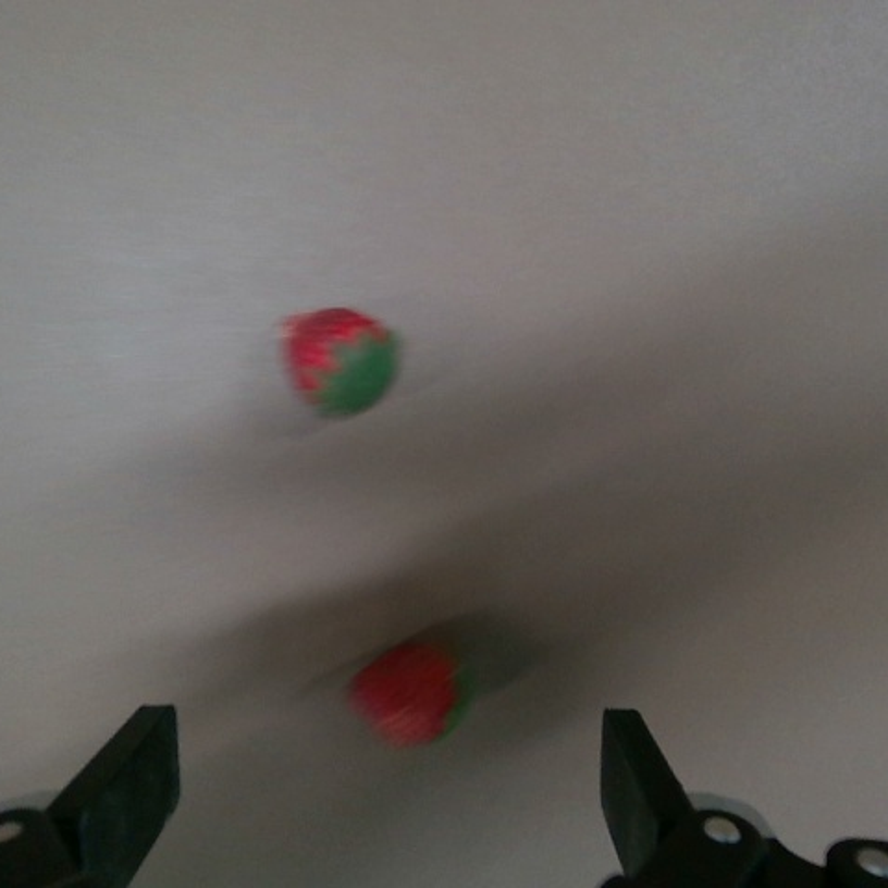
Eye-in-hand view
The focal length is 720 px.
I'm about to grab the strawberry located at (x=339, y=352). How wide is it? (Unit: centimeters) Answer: I'd say 3.3 centimeters.
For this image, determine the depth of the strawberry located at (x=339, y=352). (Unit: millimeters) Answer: It's about 200 millimeters away.
